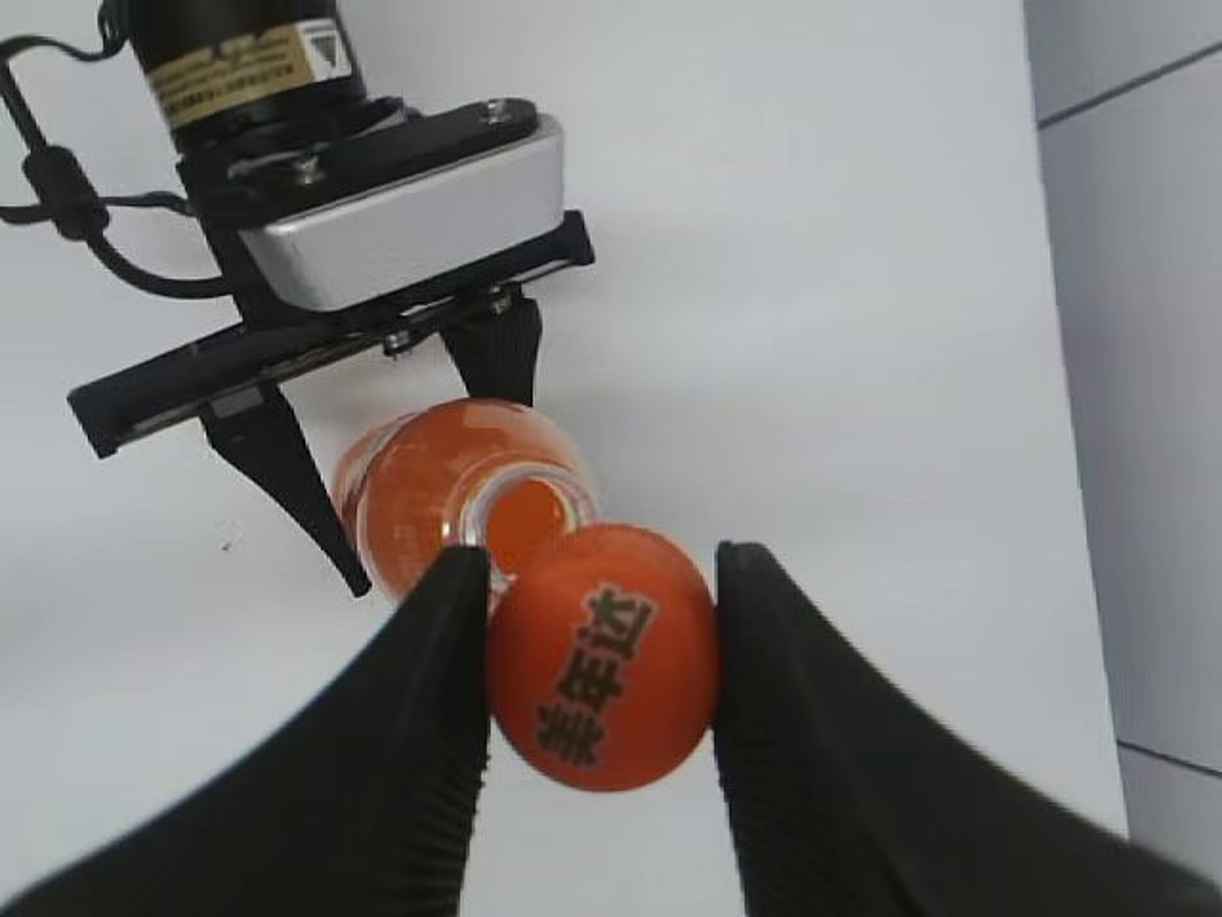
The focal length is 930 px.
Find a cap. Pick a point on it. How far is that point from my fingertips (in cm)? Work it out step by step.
Where the fingertips would meet: at (606, 619), depth ≈ 12.1 cm
Cap: at (602, 656), depth ≈ 10.9 cm
Forward = object depth − fingertip depth = 10.9 − 12.1 = -1.2 cm
Right of the fingertips ≈ 0.0 cm
Down from the fingertips ≈ 0.2 cm
Straight-line distance = √(forward² + right² + down²) = √((-1.2)² + 0.0² + 0.2²) = 1.2 cm
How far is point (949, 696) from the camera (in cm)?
47.6
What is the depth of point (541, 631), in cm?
11.1
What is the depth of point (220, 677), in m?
0.376
